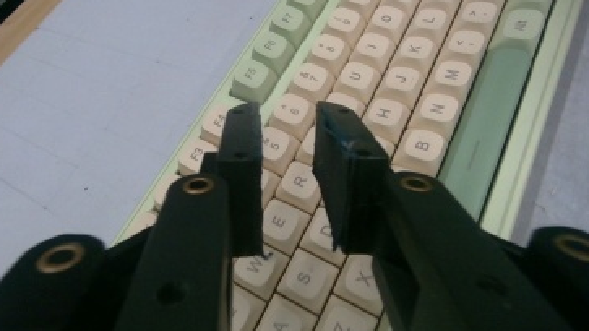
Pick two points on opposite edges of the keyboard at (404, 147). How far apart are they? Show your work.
True span ≈ 13.5 cm
Opposite edges: (249, 46), (514, 219)
Apparent span = √((514 − 249)² + (219 − 46)²) = 316 px
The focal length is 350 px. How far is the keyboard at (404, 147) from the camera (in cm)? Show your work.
Depth = focal length × true span / apparent span = 350 × 13.5 / 316 = 15.0 cm
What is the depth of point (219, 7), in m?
0.262
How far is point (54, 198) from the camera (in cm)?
21.5
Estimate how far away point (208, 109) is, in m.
0.176
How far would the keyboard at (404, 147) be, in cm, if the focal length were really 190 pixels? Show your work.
Depth = focal length × true span / apparent span = 190 × 13.5 / 316 = 8.1 cm
